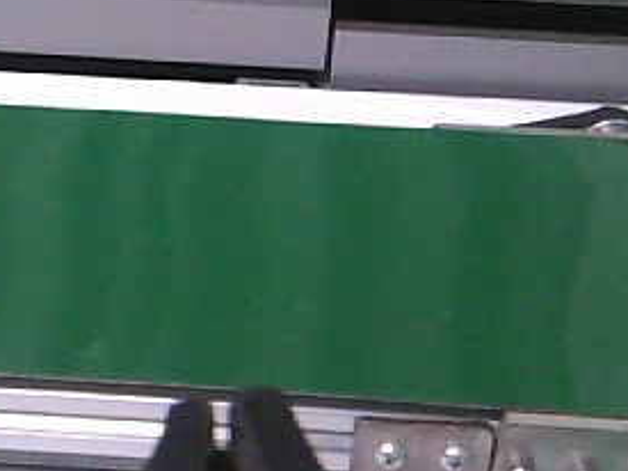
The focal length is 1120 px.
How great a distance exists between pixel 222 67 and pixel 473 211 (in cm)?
27.1

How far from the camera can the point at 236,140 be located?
1.277ft

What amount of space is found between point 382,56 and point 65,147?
26.1cm

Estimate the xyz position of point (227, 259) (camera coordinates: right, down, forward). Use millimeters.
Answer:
(-25, 7, 327)

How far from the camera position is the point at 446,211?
1.182 ft

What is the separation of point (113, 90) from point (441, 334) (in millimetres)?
323

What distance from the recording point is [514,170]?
15.17 inches

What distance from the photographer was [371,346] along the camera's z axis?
0.30 meters

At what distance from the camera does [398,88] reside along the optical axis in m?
0.61

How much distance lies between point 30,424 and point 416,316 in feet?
0.35

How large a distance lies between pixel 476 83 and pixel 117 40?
192mm

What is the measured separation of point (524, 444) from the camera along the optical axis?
0.916 ft

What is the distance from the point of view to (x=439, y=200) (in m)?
0.36

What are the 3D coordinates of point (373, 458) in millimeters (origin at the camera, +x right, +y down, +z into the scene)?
(14, 55, 283)

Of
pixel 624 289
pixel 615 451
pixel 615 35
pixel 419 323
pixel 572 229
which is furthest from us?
pixel 615 35

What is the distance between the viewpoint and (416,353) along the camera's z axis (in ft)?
0.97

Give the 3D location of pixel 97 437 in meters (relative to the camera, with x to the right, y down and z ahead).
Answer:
(-0.054, 0.051, 0.281)

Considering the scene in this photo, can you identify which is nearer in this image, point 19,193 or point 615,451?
point 615,451

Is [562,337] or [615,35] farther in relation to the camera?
[615,35]

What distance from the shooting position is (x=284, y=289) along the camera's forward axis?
1.041 feet

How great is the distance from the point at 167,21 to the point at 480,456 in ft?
1.18

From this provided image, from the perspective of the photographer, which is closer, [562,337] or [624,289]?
[562,337]

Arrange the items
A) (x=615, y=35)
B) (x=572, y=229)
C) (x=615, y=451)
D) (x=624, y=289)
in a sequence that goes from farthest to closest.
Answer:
(x=615, y=35), (x=572, y=229), (x=624, y=289), (x=615, y=451)
